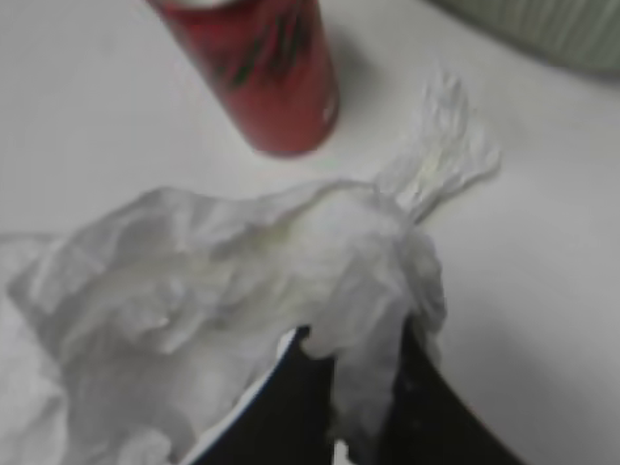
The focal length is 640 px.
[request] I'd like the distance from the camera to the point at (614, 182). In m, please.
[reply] 0.290 metres
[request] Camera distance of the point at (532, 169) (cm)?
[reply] 29.6 centimetres
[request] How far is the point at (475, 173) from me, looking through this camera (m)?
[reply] 0.299 metres
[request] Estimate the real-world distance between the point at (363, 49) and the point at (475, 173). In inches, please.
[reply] 3.3 inches
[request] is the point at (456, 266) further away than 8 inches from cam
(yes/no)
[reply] yes
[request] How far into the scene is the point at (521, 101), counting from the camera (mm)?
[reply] 301 millimetres
